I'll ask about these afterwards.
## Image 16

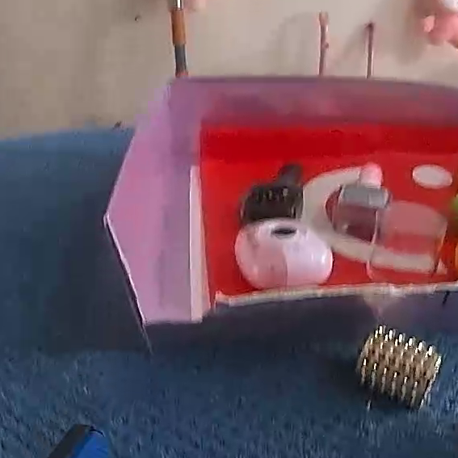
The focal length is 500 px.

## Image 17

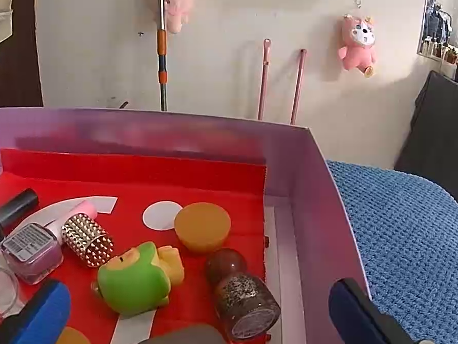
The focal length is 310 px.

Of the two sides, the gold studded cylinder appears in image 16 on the right.
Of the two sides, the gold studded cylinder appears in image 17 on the left.
